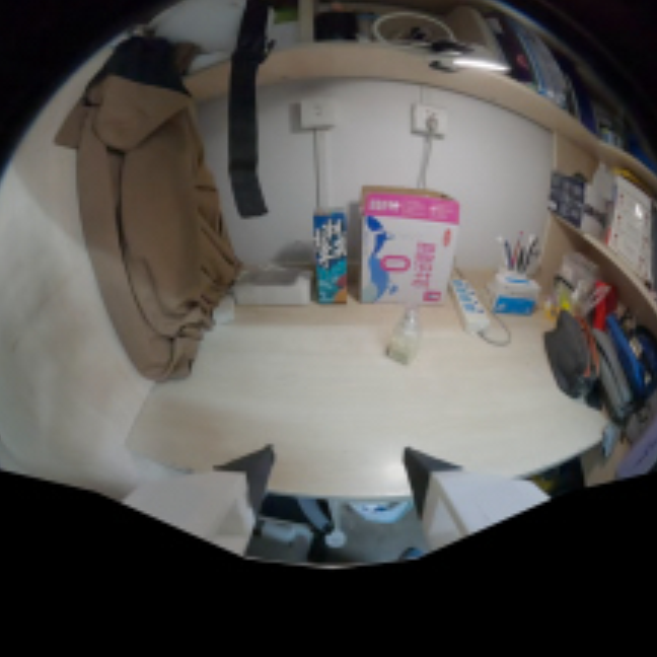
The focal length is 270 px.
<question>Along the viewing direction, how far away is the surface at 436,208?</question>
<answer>50cm</answer>
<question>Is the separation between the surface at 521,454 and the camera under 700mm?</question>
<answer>Yep</answer>
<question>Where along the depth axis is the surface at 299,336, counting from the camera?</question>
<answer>58cm</answer>
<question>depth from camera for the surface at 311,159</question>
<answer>62cm</answer>
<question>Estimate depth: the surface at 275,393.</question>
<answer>46cm</answer>
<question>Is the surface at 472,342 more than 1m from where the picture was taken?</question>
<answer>Nope</answer>
